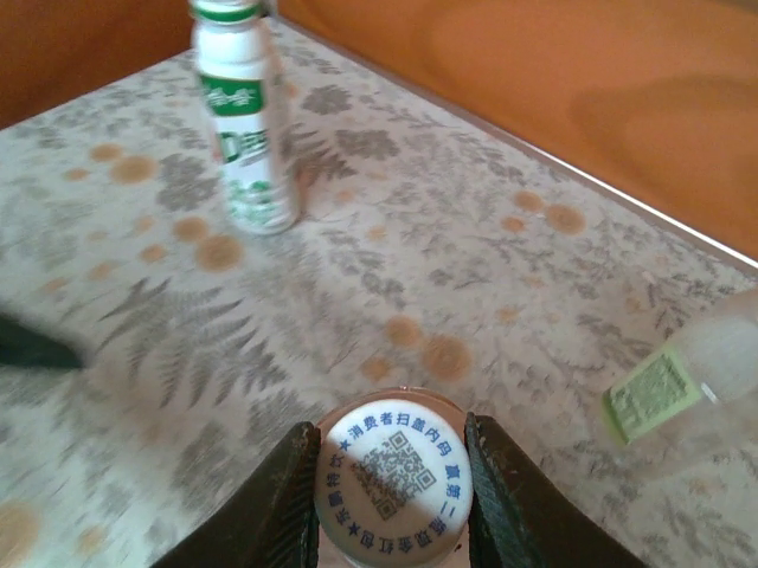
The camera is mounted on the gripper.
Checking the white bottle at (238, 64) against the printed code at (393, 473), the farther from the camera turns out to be the white bottle.
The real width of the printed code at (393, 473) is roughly 1.1 cm.
